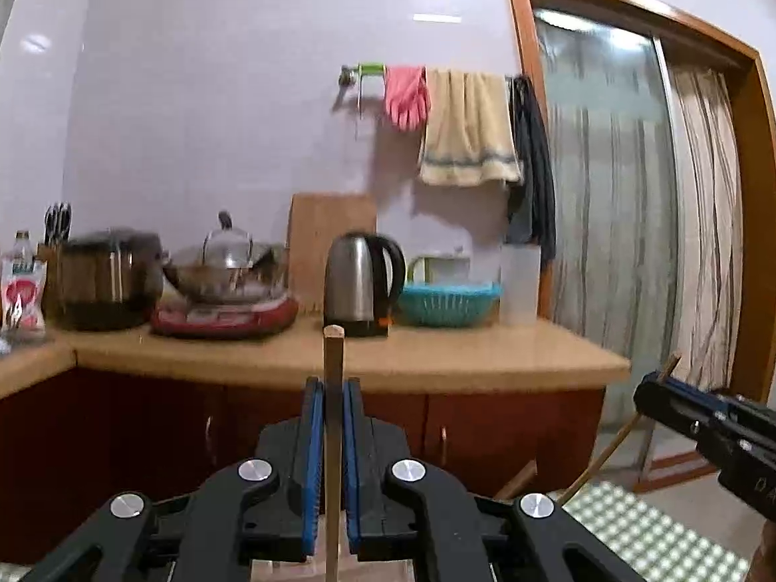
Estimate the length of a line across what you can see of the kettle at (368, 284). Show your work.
Physical size ≈ 17.2 cm
Endpoints: (325, 282), (402, 287)
Size in the image = √((402 - 325)² + (287 - 282)²) = 77 px
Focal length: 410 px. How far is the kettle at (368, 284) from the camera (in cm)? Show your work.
Depth = focal length × physical size / size in the image = 410 × 17.2 / 77 = 91.6 cm
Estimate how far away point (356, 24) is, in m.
1.149
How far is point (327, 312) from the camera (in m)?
0.916
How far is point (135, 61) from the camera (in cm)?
123.5
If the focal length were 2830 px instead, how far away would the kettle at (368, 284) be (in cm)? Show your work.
Depth = focal length × physical size / size in the image = 2830 × 17.2 / 77 = 632.2 cm
